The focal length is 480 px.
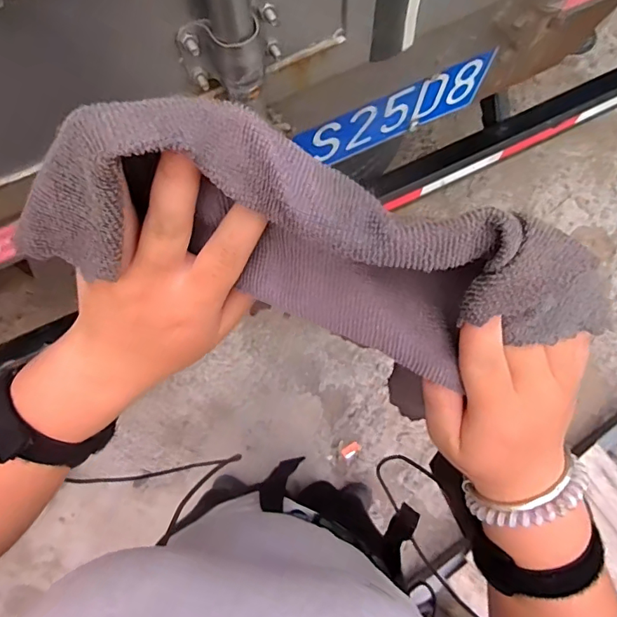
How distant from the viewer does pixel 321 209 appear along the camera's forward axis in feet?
0.54

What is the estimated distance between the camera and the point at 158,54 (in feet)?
1.26

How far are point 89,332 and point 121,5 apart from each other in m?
0.25

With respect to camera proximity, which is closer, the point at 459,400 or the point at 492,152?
the point at 459,400

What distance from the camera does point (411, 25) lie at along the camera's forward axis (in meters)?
0.47

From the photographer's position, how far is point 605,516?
4.257 ft

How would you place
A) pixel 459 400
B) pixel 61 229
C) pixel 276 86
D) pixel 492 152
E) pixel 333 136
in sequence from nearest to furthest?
pixel 61 229, pixel 459 400, pixel 276 86, pixel 333 136, pixel 492 152

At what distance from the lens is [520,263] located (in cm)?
16.7

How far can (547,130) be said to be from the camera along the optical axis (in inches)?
42.45

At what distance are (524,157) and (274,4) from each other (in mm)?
1577

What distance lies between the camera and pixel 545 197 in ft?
5.55

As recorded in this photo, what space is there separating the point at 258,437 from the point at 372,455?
341 millimetres

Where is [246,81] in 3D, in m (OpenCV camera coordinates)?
(-0.051, -0.188, 0.390)

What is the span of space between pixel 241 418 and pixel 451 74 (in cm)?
111.4

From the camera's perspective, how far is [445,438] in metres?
0.24

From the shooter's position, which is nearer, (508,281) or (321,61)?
(508,281)

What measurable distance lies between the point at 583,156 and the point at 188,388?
63.51 inches

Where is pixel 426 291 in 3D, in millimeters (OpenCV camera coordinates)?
(53, -8, 216)

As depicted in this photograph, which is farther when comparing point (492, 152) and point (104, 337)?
point (492, 152)

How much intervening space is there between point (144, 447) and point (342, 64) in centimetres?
127.9

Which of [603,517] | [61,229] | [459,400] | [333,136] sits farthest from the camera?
[603,517]

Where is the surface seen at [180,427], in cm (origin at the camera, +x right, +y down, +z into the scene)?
(-39.4, 36.6, 145.3)

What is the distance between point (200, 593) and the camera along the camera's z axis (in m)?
0.24
